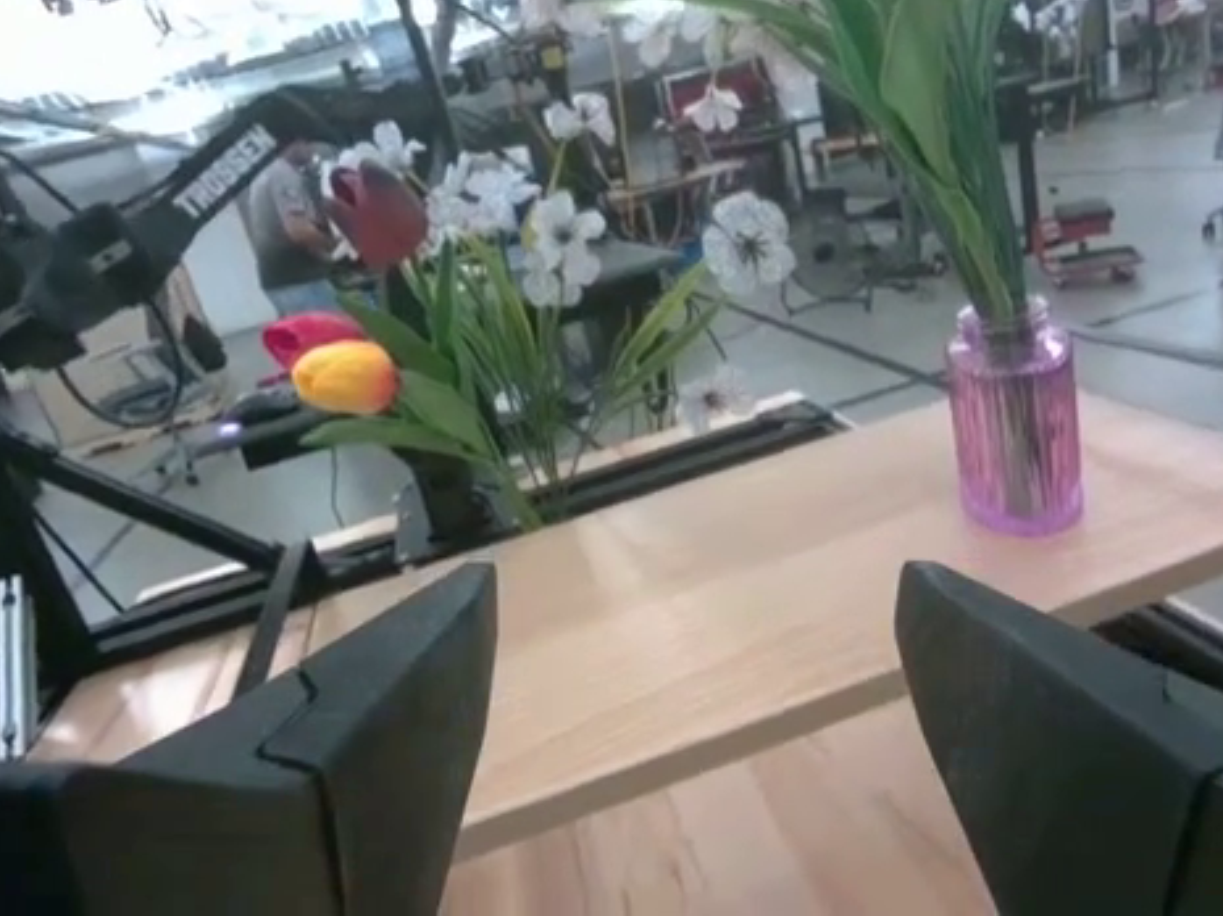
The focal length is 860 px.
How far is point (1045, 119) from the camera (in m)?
4.628
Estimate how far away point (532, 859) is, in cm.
42.9
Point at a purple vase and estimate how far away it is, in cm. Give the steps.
Location: (1011, 359)
Edge pixels: (1006, 324), (1025, 534)
Size in the image = √((1025 − 1006)² + (534 − 324)²) = 211 px
Actual size ≈ 7.9 cm
Distance from the camera = focal length × actual size / size in the image = 860 × 7.9 / 211 = 32.2 cm
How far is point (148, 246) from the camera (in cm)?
57.4
